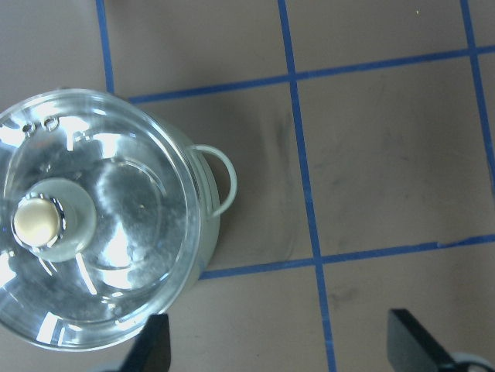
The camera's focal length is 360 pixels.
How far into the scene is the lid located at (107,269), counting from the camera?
I'd say 412 mm.
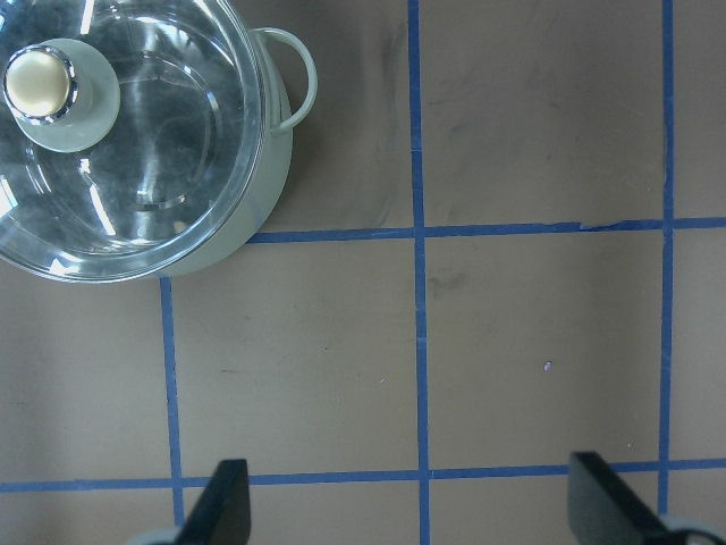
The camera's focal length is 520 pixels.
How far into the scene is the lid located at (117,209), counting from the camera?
I'd say 403 mm.
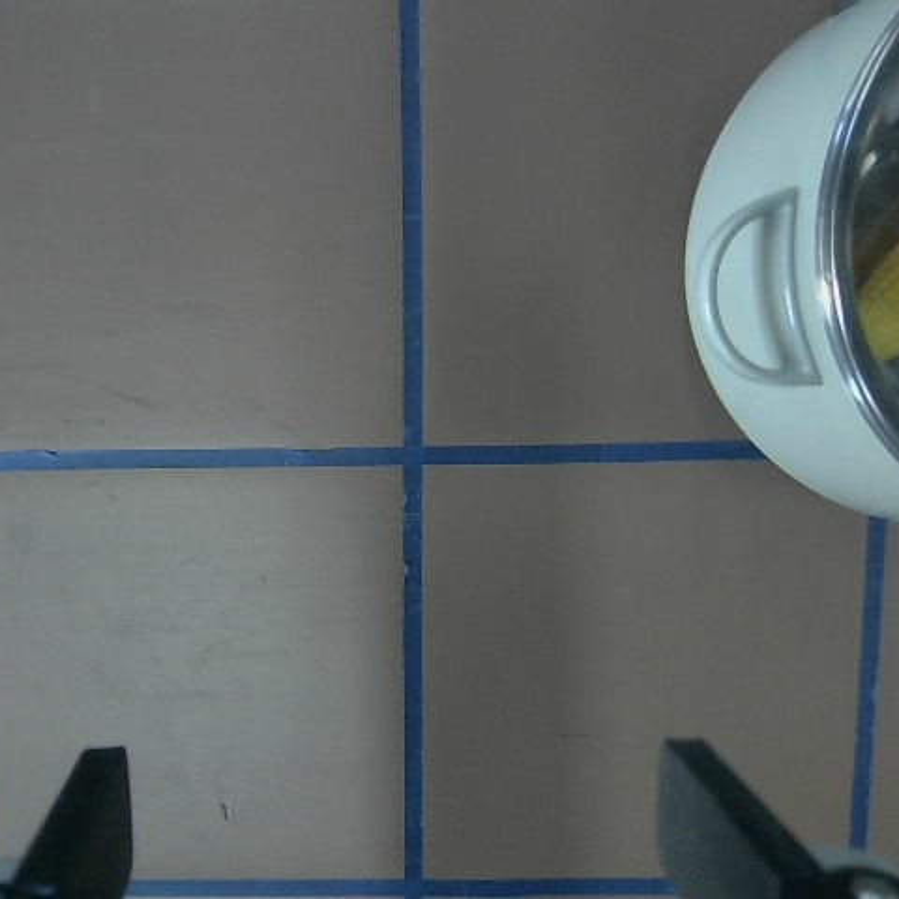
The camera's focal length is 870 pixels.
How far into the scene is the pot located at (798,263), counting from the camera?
I'd say 308 mm.
